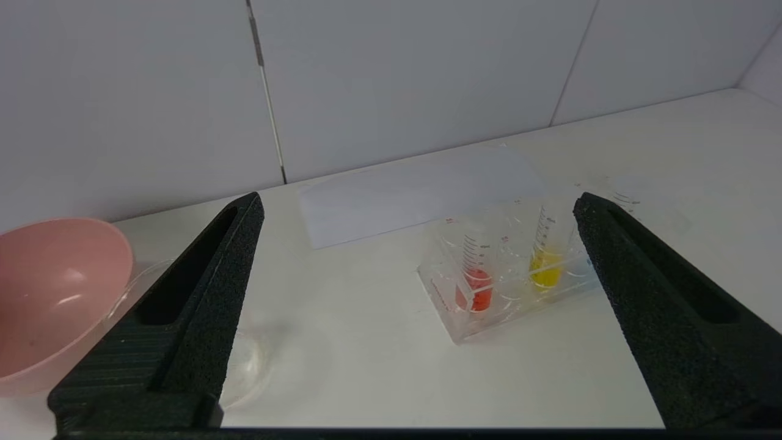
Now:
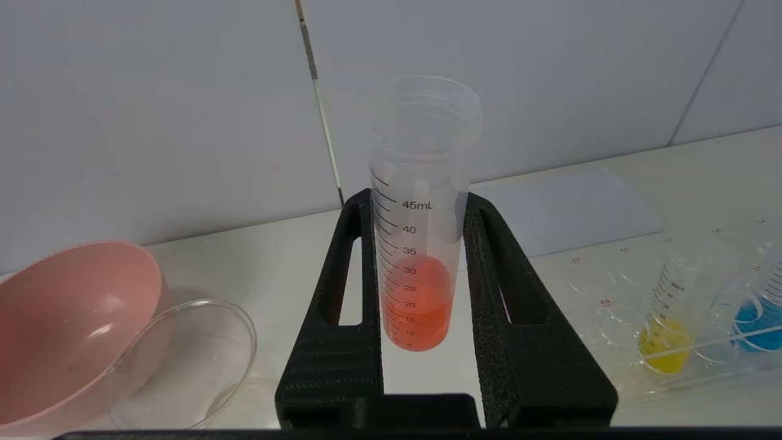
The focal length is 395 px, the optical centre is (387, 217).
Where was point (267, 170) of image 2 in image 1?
[218, 148]
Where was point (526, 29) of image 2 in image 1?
[440, 28]
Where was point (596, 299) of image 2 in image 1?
[500, 242]
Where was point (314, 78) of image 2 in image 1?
[260, 65]
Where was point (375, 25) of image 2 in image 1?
[317, 20]
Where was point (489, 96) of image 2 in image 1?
[412, 83]
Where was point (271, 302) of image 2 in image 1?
hidden
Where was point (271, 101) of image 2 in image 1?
[224, 84]
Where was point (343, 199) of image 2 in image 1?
[288, 174]
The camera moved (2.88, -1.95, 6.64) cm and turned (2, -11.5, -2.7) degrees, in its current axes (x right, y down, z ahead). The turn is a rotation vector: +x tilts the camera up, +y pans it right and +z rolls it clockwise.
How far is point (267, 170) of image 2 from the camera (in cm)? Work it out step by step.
Same point in image 1: (218, 148)
Lens distortion: small
Without the rotation = (218, 148) rotated by (-2, 11.5, 2.7) degrees = (309, 160)
Shift in x = 309 - 267 = 42 px
Pixels from centre = 309 - 387 = -78 px
Depth = (focal length * move right - pixels from centre * move ahead) / shift = (395 * 2.88 - (-78) * 6.64) / 42 = (1137.6 - (-517.92)) / 42 = 1655.52 / 42 = 39.4 cm
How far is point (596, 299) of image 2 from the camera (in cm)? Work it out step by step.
Same point in image 1: (500, 242)
Lens distortion: small
Without the rotation = (500, 242) rotated by (-2, 11.5, 2.7) degrees = (591, 266)
Shift in y = 266 - 299 = -33 px
Pixels from centre = 266 - 217 = 49 px
Depth = (focal length * move down - pixels from centre * move ahead) / shift = (395 * (-1.95) - 49 * 6.64) / (-33) = (-770.25 - 325.36) / (-33) = -1095.61 / (-33) = 33.2 cm
